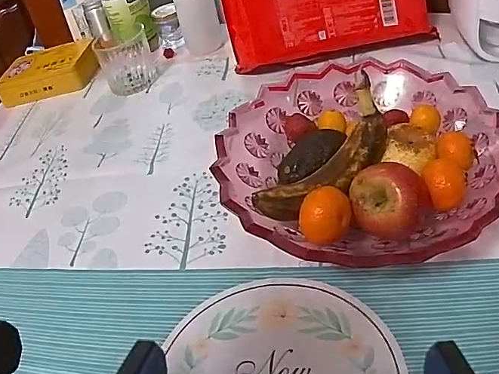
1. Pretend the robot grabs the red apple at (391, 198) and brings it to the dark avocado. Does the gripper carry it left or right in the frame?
Left
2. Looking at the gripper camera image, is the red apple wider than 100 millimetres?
No
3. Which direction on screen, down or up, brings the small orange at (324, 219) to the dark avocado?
Up
